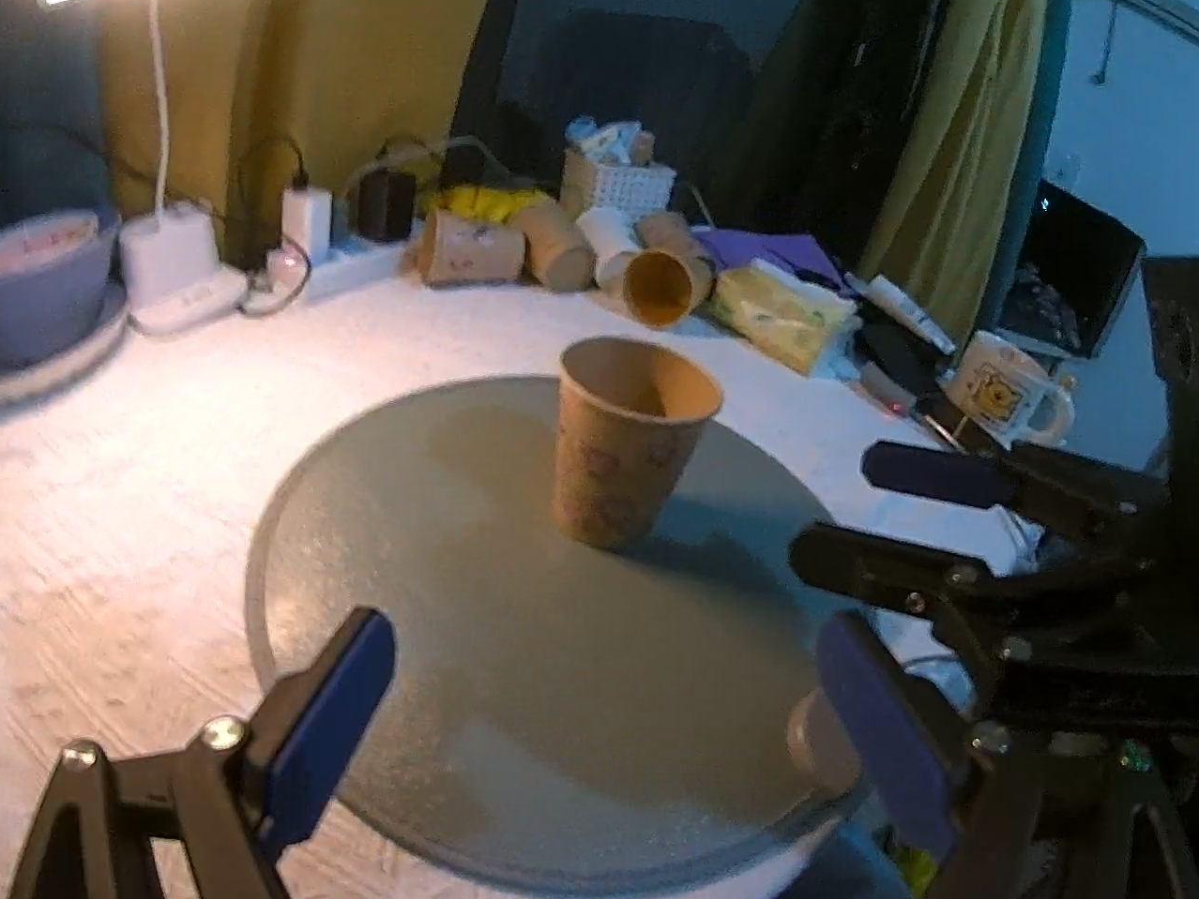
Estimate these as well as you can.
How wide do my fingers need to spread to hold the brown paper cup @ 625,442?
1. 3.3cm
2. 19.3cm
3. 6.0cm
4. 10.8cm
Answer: 3
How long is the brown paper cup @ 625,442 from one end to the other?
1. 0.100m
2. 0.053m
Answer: 1
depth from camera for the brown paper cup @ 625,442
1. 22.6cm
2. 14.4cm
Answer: 1
